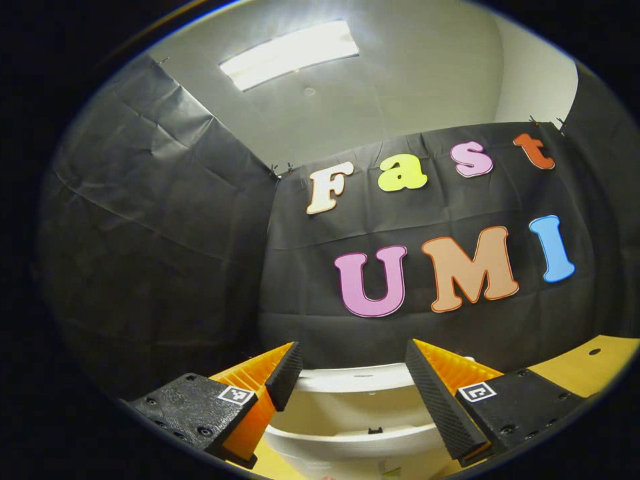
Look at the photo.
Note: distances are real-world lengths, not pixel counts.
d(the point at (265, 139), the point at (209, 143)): 151.5 cm
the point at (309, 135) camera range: 200.7 cm
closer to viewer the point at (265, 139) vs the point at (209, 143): The point at (209, 143)
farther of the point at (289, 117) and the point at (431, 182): The point at (289, 117)
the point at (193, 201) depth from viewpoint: 68.1 cm
